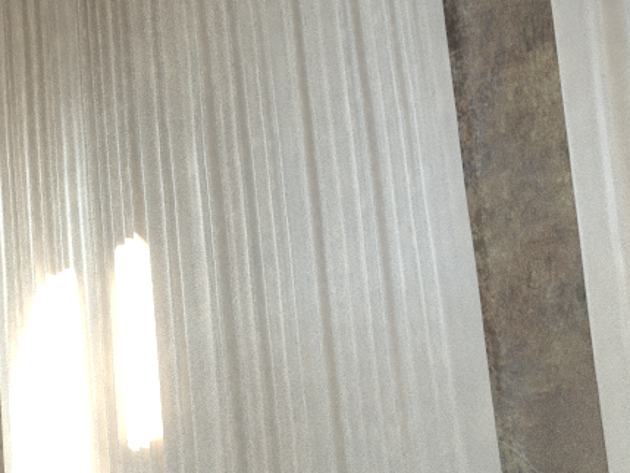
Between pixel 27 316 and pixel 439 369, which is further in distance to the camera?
pixel 27 316

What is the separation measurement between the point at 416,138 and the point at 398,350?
5.04ft

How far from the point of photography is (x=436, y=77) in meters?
9.40

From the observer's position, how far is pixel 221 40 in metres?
11.6

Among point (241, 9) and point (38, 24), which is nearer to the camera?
point (241, 9)

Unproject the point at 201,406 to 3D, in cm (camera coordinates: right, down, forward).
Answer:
(-101, 152, 1146)

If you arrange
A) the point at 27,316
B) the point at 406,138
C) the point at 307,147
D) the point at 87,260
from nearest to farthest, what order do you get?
the point at 406,138 < the point at 307,147 < the point at 87,260 < the point at 27,316

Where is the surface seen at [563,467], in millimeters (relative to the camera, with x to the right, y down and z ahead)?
(1589, 1497, 8457)

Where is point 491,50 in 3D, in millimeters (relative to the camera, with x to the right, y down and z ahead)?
(1196, -1267, 9212)

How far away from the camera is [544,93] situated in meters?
8.81

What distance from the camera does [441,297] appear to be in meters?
9.17

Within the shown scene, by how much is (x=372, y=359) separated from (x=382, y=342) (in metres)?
0.17

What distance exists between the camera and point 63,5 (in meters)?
14.0

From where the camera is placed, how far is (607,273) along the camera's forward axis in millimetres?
8096

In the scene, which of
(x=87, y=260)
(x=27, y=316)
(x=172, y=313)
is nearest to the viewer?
(x=172, y=313)

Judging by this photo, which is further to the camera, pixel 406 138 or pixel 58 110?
pixel 58 110

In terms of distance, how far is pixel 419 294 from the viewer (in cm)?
938

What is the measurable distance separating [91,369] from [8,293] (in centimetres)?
222

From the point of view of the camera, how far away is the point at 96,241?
42.9ft

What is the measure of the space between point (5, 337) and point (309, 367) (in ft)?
19.0

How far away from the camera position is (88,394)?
13163 mm

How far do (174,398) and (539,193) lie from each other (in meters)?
4.51

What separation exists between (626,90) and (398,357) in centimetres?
254
